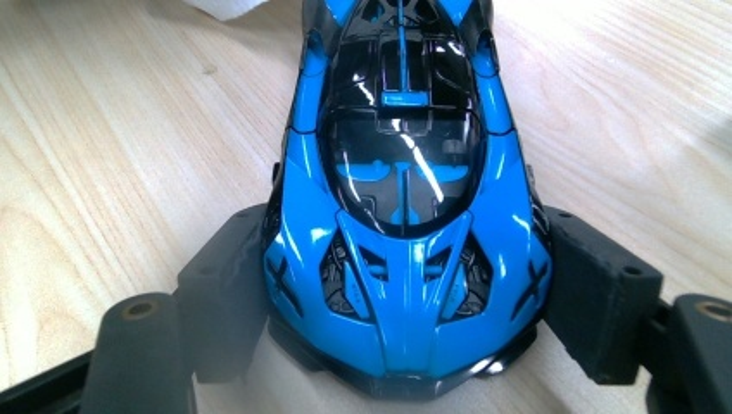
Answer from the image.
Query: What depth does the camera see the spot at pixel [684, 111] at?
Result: 13.7 centimeters from the camera.
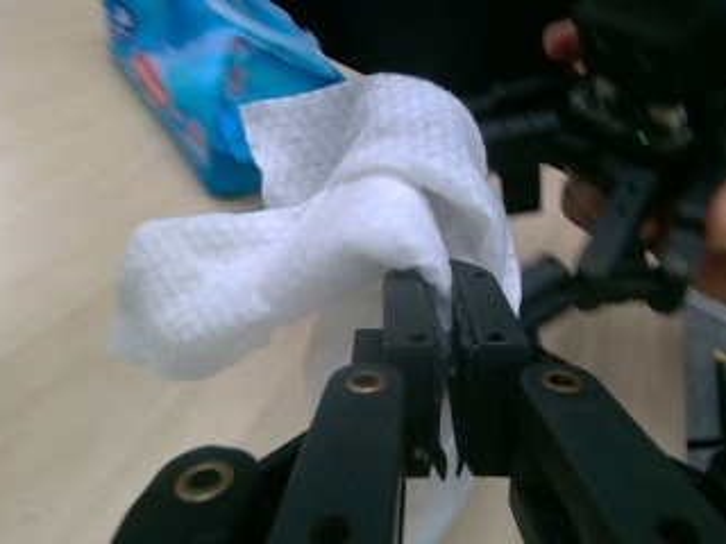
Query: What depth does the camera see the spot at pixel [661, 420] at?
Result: 26.2 centimeters from the camera.
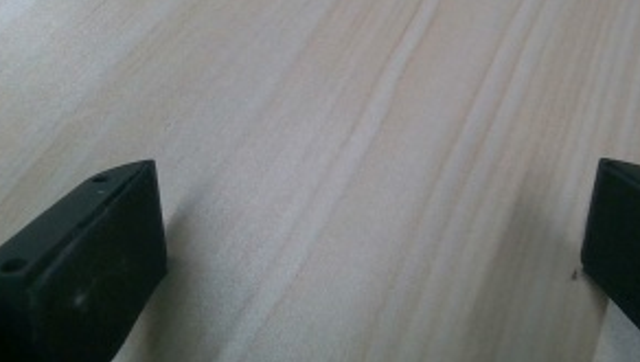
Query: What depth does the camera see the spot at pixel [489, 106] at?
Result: 11.8 centimeters from the camera.
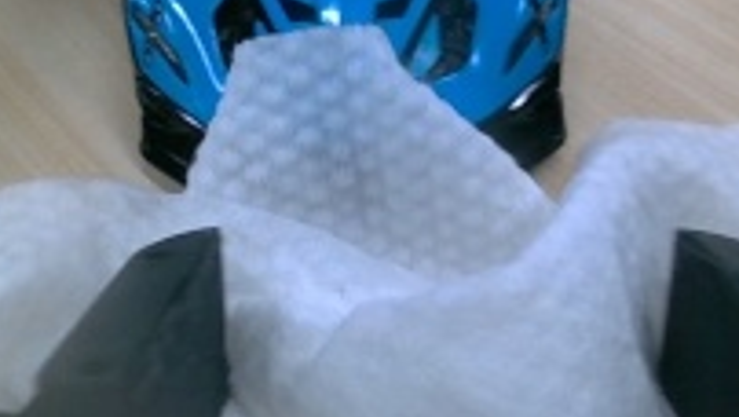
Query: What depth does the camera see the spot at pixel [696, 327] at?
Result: 8.1 centimeters from the camera.
